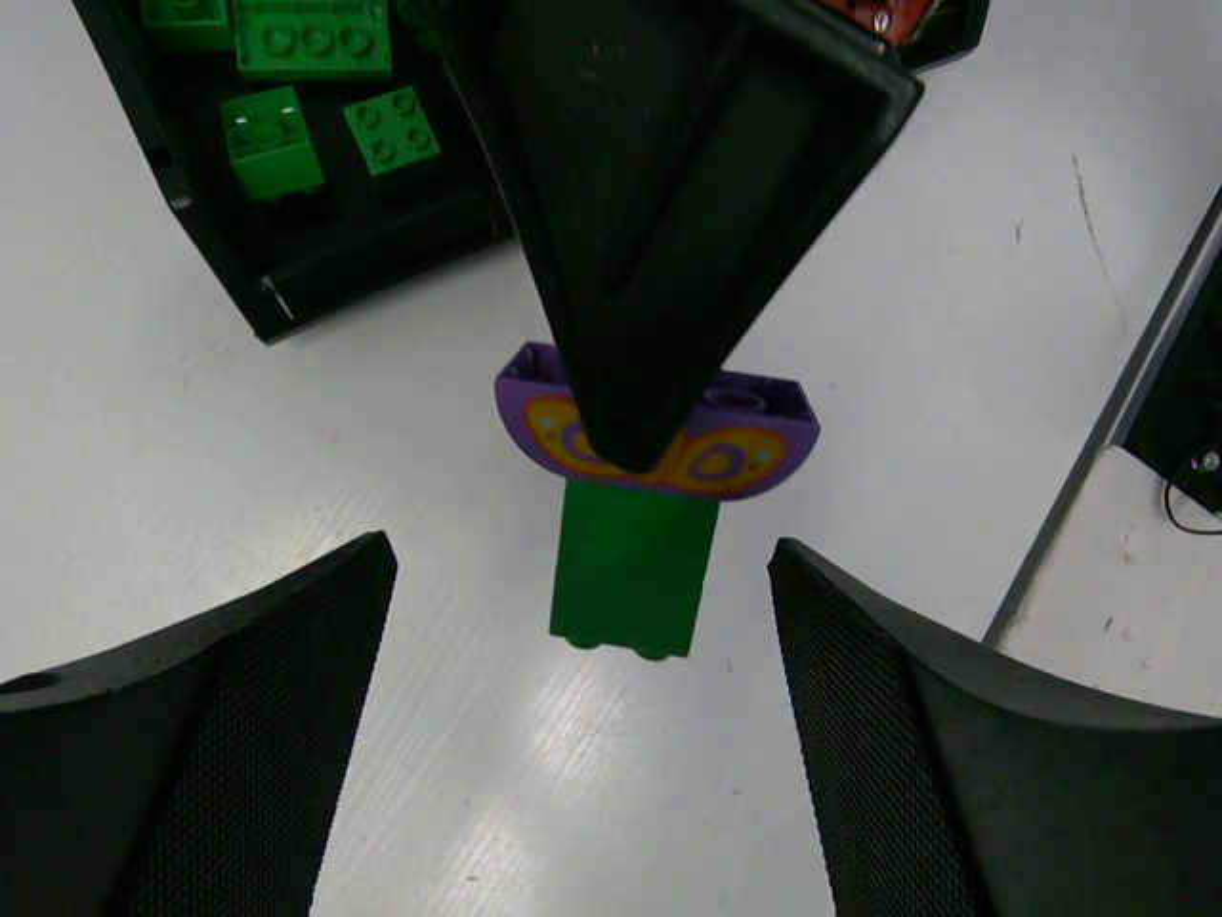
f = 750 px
<question>Across the image, toward the small green lego at (x=634, y=545), which way does the small green plastic brick at (x=273, y=157) need to go? Left or right? Return JSON.</question>
<answer>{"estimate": "right"}</answer>
<question>Relative to the small green lego at (x=634, y=545), is the small green plastic brick at (x=273, y=157) up or down in the image? Return JSON.</question>
<answer>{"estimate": "up"}</answer>
<question>Suppose the fingers open to 2 inches. Is the small green lego at (x=634, y=545) narrow enough to slip between them? Return JSON.</question>
<answer>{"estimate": true}</answer>
